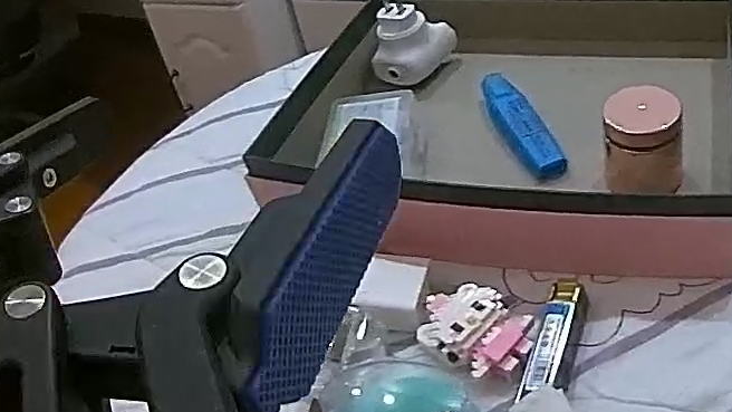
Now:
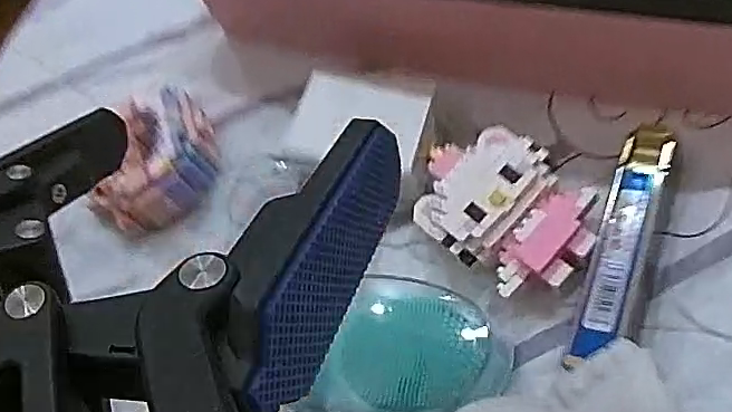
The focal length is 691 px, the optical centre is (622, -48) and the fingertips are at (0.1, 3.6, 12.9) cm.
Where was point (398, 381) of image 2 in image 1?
out of view
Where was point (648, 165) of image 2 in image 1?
[566, 301]
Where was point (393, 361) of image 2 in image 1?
[406, 409]
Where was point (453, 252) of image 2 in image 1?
[443, 354]
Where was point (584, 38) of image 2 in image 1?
[523, 226]
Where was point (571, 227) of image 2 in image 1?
[517, 336]
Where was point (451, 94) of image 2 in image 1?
[439, 269]
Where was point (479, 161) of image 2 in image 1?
[458, 301]
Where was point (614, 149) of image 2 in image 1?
[544, 297]
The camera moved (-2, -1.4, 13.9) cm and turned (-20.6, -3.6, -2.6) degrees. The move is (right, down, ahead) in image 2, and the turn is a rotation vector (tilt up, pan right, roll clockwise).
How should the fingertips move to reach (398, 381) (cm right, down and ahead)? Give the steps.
In image 1: out of view, so can't triangulate
Depth ≈ 14.7 cm
Right of the camera ≈ -5.8 cm
Down from the camera ≈ 11.1 cm
From the fingertips = (right, down, depth) - fingertips = (-5.8, 11.1, 14.7) - (0.1, 3.6, 12.9) = (-5.9, 7.5, 1.8) cm
Would the fingertips close on that exact spot? no
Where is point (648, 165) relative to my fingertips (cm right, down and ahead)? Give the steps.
In image 1: (566, 301)
Lens distortion: too large to triangulate
Depth ≈ 19.8 cm
Right of the camera ≈ 0.8 cm
Down from the camera ≈ 6.3 cm
From the fingertips = (right, down, depth) - fingertips = (0.8, 6.3, 19.8) - (0.1, 3.6, 12.9) = (0.7, 2.7, 6.9) cm
Would the fingertips close on that exact spot? no
